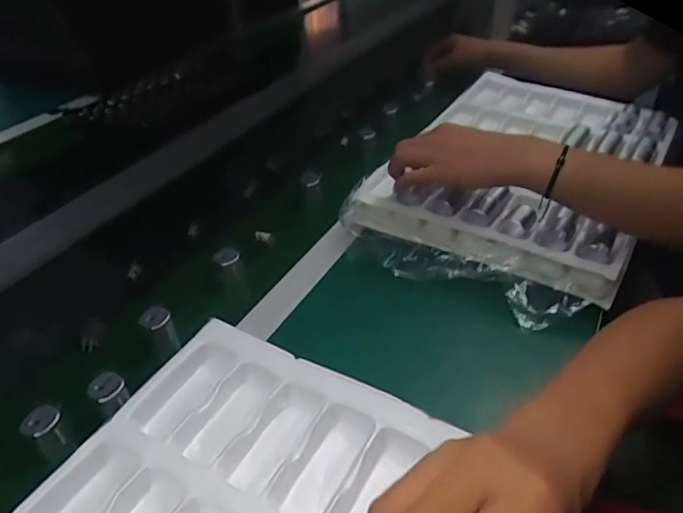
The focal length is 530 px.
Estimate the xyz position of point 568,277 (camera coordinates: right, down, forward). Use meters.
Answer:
(0.237, 0.022, 0.552)

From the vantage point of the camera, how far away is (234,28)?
132.4 centimetres

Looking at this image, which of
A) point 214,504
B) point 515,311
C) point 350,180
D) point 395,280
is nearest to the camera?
point 214,504

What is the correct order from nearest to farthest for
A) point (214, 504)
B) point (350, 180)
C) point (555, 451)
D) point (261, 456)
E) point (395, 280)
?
point (555, 451) < point (214, 504) < point (261, 456) < point (395, 280) < point (350, 180)

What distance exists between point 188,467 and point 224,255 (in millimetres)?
292

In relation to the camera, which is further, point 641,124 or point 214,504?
point 641,124

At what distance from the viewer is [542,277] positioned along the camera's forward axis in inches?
22.08

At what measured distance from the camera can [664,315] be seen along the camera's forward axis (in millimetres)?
425

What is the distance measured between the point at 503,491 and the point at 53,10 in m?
1.177

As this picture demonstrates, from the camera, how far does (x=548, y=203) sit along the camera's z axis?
1.869 ft

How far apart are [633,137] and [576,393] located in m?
0.543

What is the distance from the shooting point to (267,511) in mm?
351

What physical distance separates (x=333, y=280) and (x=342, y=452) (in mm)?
258

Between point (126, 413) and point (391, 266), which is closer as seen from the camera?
point (126, 413)

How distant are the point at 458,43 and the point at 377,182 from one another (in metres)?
0.551

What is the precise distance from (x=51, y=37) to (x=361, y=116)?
0.672 metres

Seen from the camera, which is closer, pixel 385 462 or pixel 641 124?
pixel 385 462

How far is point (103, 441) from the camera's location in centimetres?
38.9

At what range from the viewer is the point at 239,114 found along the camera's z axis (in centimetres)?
119.5

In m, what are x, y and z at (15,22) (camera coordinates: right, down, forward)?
(-0.678, -0.487, 1.109)

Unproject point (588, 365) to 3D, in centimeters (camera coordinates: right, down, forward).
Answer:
(17.7, 7.8, 37.9)

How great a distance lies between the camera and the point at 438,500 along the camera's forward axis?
0.230 metres

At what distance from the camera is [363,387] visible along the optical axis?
1.362ft
